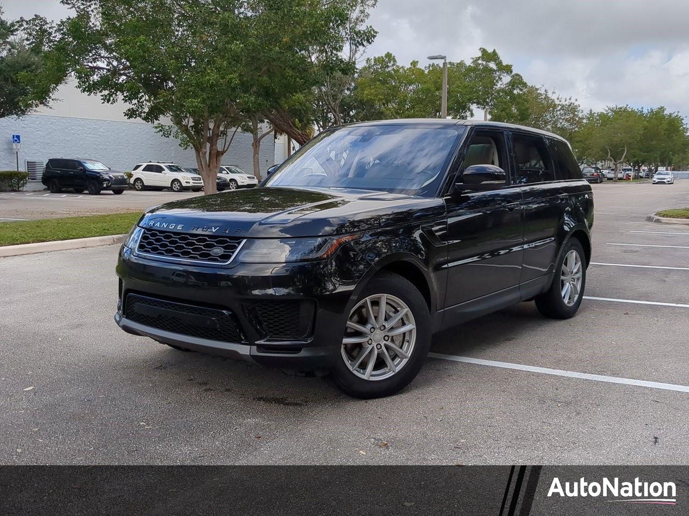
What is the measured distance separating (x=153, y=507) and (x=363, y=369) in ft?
5.50

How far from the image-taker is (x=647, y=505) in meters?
3.04

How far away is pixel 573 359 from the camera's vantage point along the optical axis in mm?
5309

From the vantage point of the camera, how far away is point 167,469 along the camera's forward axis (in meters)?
3.36

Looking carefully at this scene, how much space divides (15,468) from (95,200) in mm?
24957

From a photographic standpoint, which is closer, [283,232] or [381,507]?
[381,507]

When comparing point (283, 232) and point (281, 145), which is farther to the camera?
point (281, 145)

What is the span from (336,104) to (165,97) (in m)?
20.4

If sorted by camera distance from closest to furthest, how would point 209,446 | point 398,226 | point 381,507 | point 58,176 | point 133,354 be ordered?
point 381,507, point 209,446, point 398,226, point 133,354, point 58,176

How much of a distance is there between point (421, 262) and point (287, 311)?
1048mm

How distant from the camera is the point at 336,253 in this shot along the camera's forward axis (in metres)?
3.96

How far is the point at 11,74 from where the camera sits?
2673 centimetres

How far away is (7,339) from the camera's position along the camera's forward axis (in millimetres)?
5648

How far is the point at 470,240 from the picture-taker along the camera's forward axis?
16.3 ft

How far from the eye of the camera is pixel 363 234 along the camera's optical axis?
4.12 m

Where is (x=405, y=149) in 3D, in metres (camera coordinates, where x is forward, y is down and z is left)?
(5.21, -0.81, -0.46)

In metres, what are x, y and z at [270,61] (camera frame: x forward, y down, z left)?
(18.05, -5.09, 1.91)

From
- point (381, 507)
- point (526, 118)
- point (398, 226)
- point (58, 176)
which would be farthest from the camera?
point (526, 118)

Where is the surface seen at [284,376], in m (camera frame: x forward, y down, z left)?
(4.79, 0.81, 0.41)

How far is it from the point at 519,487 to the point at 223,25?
1621 centimetres

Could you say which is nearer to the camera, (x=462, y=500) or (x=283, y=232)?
(x=462, y=500)

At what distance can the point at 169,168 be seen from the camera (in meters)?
38.2

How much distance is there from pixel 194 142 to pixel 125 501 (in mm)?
18482
